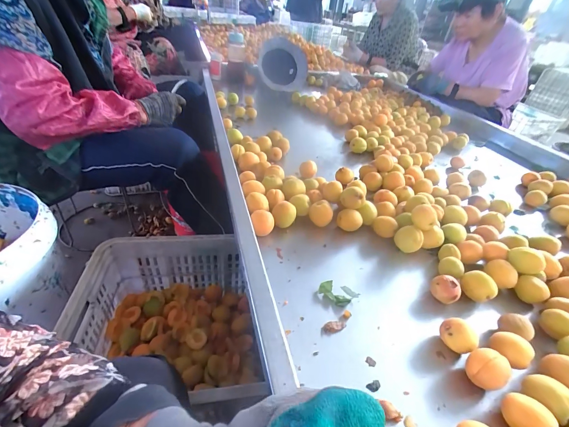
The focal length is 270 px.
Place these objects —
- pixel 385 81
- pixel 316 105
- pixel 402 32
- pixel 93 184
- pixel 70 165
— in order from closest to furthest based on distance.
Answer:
1. pixel 70 165
2. pixel 93 184
3. pixel 316 105
4. pixel 385 81
5. pixel 402 32

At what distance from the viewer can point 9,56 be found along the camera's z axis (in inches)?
18.26

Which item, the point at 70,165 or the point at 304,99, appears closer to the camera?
the point at 70,165

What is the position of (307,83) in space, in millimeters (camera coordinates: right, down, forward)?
(121, -687, 1455)

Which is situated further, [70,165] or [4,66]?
[70,165]

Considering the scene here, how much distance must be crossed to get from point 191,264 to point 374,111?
36.55 inches

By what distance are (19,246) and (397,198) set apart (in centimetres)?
73.0

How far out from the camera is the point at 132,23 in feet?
4.19

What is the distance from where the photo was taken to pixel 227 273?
74.1 centimetres

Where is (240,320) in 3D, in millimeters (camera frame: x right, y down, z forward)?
(-112, 275, 701)

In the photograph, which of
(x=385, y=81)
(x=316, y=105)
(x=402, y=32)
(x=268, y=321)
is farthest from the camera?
(x=402, y=32)

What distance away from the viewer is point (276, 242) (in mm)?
476

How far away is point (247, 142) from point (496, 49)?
1208 millimetres

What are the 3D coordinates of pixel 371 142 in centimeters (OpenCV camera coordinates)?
(26.2, -21.4, 82.8)

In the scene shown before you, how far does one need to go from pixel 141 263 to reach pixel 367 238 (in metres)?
0.53

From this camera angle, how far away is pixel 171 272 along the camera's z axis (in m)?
0.69

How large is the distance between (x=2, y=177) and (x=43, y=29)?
343 mm

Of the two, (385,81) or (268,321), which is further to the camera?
(385,81)

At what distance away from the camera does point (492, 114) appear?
4.415 ft

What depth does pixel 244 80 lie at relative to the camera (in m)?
1.26

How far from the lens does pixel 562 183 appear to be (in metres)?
0.71

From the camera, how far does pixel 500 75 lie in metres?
1.19

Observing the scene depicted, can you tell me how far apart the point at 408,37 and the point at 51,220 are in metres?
2.08
